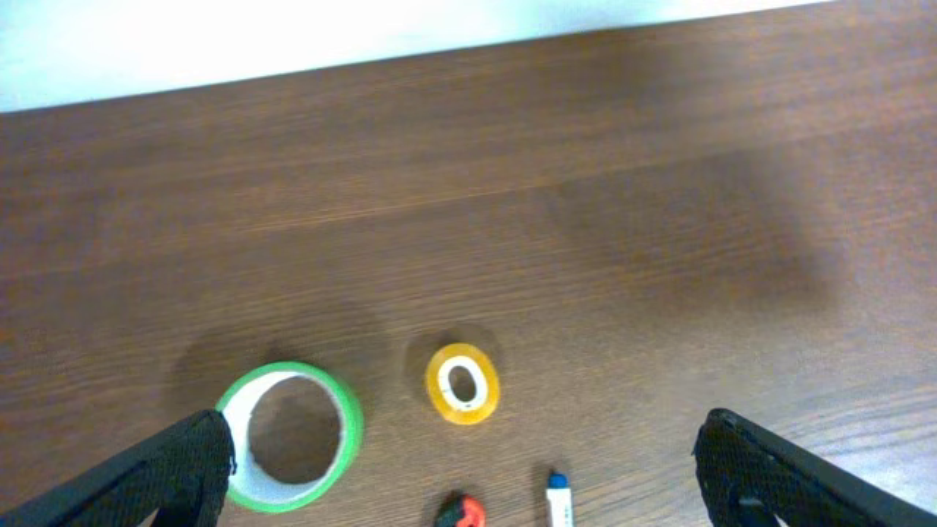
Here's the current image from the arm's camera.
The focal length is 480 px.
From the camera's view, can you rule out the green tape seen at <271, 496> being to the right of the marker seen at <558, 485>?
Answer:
yes
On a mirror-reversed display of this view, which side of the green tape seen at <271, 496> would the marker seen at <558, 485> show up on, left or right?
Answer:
left
